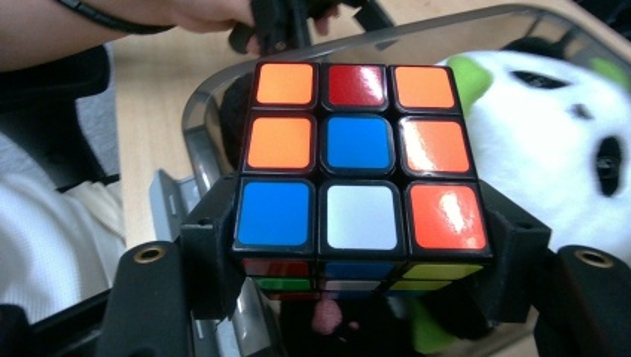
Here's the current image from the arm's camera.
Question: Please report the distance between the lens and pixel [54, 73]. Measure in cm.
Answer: Around 32.4 centimeters.

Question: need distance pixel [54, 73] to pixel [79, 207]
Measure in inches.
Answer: That's roughly 5.5 inches.

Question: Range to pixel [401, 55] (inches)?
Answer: 7.2 inches from the camera.

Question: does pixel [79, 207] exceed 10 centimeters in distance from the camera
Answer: yes

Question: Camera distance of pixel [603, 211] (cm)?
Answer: I'd estimate 12.4 centimeters.

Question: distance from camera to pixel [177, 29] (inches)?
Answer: Its depth is about 14.9 inches.

